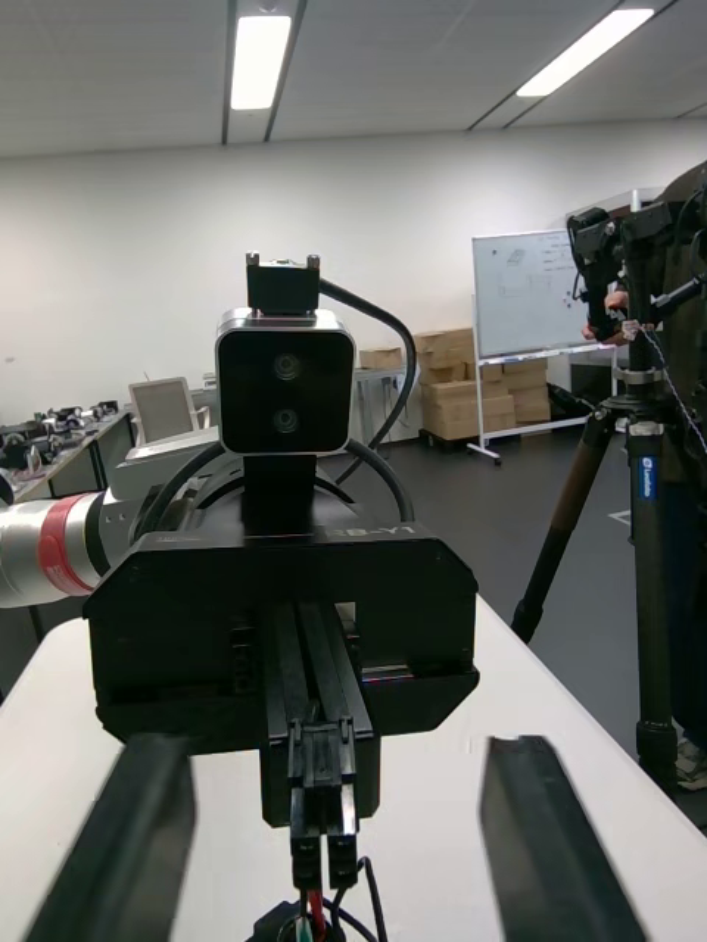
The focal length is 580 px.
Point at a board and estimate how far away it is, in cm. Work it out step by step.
Location: (529, 289)
Opposite edges: (522, 234), (534, 349)
Apparent span = sqrt((534 - 522)**2 + (349 - 234)**2) = 116 px
True span ~ 83.1 cm
Distance from the camera = focal length * true span / apparent span = 580 * 83.1 / 116 = 415.5 cm
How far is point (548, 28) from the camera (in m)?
3.539
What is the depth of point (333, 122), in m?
4.451
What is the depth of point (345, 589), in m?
0.177
